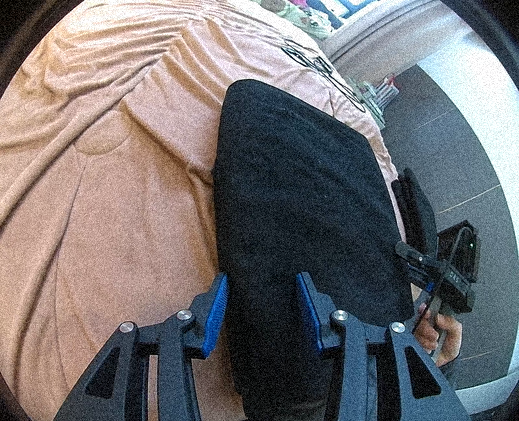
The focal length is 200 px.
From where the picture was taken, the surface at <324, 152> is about 191 mm away.
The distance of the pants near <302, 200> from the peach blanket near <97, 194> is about 148 mm.
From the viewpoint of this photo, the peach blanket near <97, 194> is 100 mm away.
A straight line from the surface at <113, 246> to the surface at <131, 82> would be 167 mm long.
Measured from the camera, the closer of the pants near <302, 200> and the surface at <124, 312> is the surface at <124, 312>.
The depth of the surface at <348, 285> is 146 mm.
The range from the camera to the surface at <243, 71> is 257 mm.
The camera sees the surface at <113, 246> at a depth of 98 mm.
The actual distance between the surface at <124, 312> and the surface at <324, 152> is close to 219 mm.
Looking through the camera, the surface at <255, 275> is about 113 mm away.
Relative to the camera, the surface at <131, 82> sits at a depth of 132 mm.
